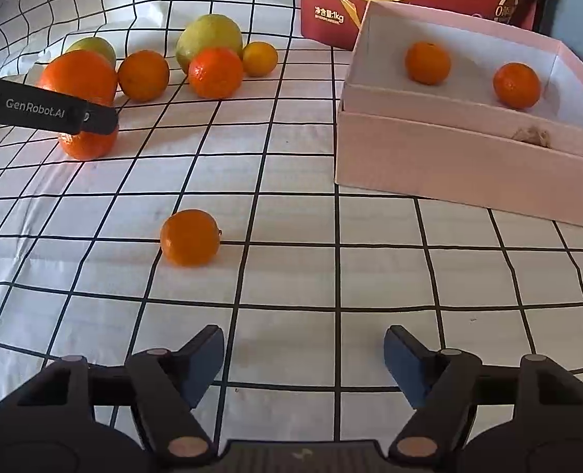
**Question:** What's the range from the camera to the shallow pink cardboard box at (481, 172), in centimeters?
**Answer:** Roughly 20.1cm.

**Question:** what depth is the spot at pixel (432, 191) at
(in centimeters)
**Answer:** Roughly 22.0cm.

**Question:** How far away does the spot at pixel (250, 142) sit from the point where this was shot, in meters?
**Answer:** Roughly 0.270m.

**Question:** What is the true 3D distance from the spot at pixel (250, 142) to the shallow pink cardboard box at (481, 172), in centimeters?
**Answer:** Roughly 15.7cm.

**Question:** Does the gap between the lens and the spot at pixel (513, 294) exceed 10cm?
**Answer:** Yes.

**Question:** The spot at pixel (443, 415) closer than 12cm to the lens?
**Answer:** Yes.

